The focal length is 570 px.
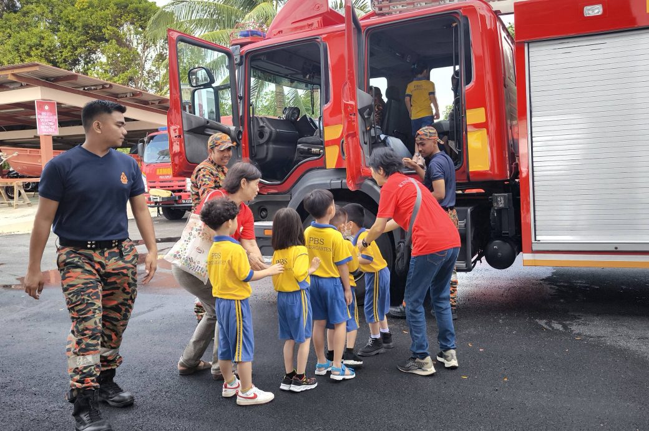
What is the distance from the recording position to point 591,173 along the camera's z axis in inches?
185

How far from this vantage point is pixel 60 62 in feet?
91.2

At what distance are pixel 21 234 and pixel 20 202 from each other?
9.78m

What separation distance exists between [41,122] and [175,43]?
13.2 m

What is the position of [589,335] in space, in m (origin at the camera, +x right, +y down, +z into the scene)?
(2.10, 0.95, 4.52)

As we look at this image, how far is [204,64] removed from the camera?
6.03m

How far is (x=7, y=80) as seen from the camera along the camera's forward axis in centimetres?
1644

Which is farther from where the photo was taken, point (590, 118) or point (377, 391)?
point (590, 118)

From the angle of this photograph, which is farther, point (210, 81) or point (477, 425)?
point (210, 81)

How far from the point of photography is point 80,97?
18109 millimetres

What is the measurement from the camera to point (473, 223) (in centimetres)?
526

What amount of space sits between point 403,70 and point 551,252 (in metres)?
2.63

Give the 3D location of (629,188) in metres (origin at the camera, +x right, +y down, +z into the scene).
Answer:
(2.46, -0.21, 4.59)

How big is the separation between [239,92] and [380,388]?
149 inches

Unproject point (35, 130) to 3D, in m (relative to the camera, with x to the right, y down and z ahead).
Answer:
(-12.75, -3.74, 25.16)

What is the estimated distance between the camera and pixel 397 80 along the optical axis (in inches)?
249

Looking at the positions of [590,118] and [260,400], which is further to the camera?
[590,118]

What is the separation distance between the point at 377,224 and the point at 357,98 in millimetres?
1752

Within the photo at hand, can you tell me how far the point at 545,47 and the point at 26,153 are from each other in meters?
23.3

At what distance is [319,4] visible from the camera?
5.74 metres

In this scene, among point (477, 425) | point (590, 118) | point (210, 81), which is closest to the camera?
point (477, 425)

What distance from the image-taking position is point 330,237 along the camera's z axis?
3713 mm

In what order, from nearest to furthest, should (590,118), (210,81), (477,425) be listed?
(477,425), (590,118), (210,81)
